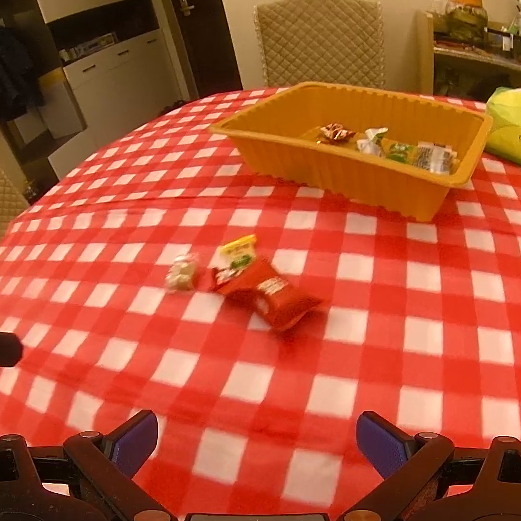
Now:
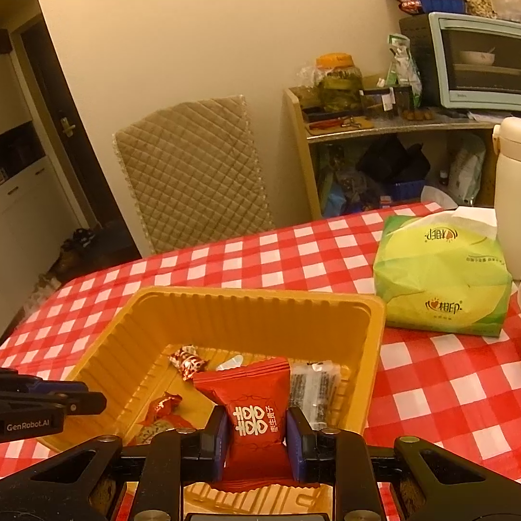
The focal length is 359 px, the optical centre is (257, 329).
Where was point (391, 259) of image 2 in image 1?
[499, 103]
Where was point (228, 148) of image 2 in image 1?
[359, 41]
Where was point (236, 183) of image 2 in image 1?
[360, 72]
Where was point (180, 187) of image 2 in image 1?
[308, 63]
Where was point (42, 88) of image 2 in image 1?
out of view
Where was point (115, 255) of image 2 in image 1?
hidden
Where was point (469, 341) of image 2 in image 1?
out of view
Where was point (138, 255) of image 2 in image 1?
hidden
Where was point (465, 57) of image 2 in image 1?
out of view
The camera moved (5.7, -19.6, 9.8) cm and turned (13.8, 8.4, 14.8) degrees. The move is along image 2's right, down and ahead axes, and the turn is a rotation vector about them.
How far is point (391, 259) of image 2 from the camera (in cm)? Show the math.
In image 1: (499, 103)
Lens distortion: too large to triangulate
Estimated depth ~ 30.9 cm
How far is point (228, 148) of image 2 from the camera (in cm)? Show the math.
In image 1: (359, 41)
Lens distortion: too large to triangulate
Estimated depth ~ 98.3 cm
